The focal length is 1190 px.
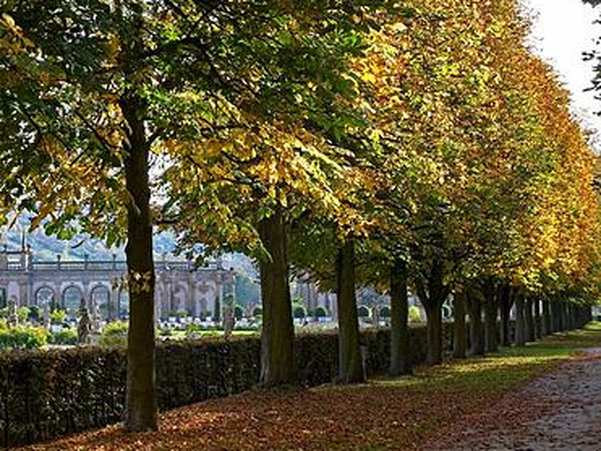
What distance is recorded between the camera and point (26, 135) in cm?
1238

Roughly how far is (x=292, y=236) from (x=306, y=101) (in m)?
15.5

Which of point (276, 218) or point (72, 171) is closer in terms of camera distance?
point (72, 171)

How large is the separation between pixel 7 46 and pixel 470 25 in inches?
625

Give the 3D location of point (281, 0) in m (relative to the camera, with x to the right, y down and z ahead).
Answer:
(-0.17, -1.91, 10.14)

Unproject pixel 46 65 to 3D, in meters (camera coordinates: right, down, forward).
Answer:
(-1.83, -1.15, 8.51)

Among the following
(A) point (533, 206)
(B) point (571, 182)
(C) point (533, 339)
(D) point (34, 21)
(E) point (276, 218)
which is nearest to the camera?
(D) point (34, 21)

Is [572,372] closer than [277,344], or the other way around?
[277,344]

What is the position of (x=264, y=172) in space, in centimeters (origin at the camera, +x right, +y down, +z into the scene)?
(-38, -57, 1280)

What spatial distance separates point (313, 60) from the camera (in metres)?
10.4

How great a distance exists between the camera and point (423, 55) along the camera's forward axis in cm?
2038

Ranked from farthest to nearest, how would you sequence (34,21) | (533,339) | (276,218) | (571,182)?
1. (533,339)
2. (571,182)
3. (276,218)
4. (34,21)

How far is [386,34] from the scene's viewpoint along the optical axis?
16020mm

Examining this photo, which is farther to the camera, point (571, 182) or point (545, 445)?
point (571, 182)

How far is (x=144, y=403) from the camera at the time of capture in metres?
17.0

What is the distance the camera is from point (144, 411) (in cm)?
1706

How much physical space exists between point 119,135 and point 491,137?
17.4 meters

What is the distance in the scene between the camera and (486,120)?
28.2 metres

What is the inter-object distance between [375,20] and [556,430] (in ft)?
27.4

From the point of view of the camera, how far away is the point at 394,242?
89.4 ft

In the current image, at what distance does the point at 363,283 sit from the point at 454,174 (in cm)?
999

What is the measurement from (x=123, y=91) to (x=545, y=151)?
2409 cm

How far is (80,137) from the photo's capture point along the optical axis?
33.6 ft
